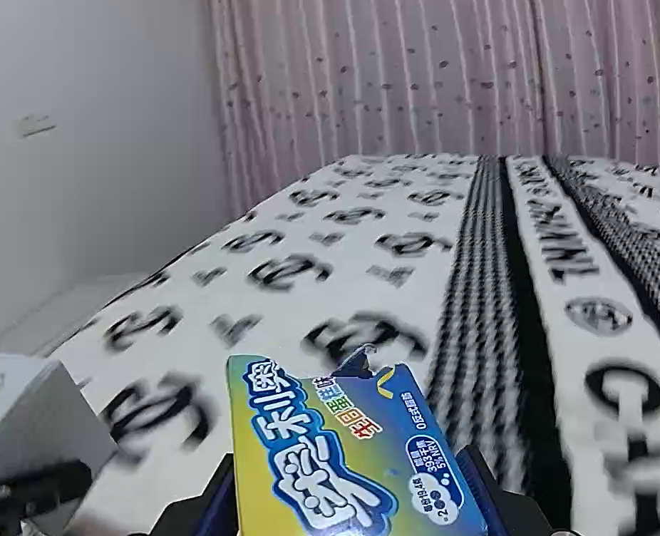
(1) How far is point (135, 8) from where the picture was taken? Tell me briefly.
Solution: I'd say 171.9 cm.
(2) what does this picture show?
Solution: a blue and yellow-green box with chinese writing is held in front of a bed with a black and white patterned cover, with pink curtains behind it and a whitish box at the left edge.
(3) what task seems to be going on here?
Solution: picking up or moving a small package
(4) In this image, which is closer: point (559, 488) or point (243, 401)? Tell me briefly.
Solution: Point (243, 401) sits closer.
(5) depth from camera for the snack box at (348, 470)
Tell me briefly.
Solution: Looks like 9.5 cm.
